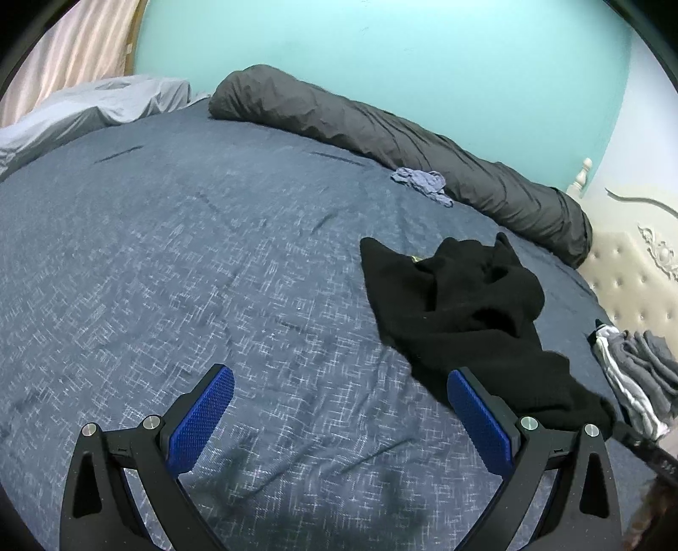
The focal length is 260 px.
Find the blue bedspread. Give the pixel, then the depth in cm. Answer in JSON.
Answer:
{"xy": [168, 275], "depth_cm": 22.7}

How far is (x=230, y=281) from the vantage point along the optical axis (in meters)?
0.255

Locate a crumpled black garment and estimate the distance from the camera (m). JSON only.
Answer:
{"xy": [457, 305], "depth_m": 0.242}

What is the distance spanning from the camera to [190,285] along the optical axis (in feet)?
0.759

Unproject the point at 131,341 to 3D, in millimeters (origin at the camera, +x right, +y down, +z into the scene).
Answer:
(-176, 45, 165)

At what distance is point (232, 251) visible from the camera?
286 mm

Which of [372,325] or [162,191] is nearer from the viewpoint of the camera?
[372,325]

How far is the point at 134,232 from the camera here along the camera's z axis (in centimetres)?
24.3

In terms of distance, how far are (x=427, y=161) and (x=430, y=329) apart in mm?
768

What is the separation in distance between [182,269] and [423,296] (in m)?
0.272

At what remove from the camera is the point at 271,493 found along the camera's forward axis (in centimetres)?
12.8

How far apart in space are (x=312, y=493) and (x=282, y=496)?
0.072 ft

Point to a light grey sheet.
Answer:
(84, 105)

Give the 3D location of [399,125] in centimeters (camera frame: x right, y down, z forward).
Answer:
(22.7, -62.7, 84.0)

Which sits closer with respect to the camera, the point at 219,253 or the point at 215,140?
the point at 219,253

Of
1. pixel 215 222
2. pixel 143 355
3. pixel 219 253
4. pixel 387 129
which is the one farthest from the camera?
pixel 387 129

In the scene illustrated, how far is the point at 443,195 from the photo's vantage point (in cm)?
80.0

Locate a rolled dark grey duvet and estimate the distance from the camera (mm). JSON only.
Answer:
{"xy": [381, 127], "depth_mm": 788}

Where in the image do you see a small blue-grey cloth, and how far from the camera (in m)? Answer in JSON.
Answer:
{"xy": [418, 181], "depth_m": 0.761}

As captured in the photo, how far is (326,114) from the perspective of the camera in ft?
2.451

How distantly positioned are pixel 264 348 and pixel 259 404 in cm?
5.4

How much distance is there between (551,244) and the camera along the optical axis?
83.4 cm

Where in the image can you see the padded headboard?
(634, 271)
